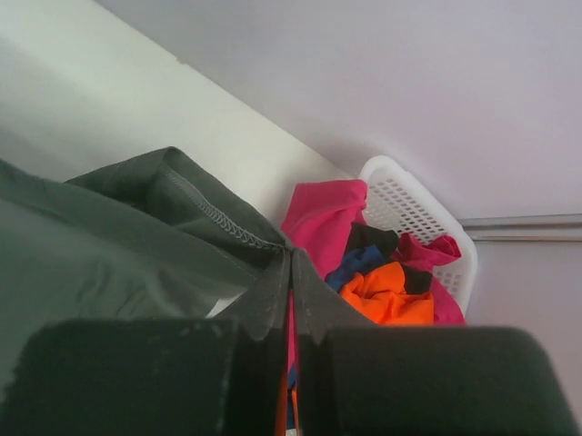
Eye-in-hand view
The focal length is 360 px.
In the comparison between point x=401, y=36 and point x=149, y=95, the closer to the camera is point x=401, y=36.
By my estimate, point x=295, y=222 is 401 mm from the camera.
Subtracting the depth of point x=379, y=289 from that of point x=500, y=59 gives -162 mm.
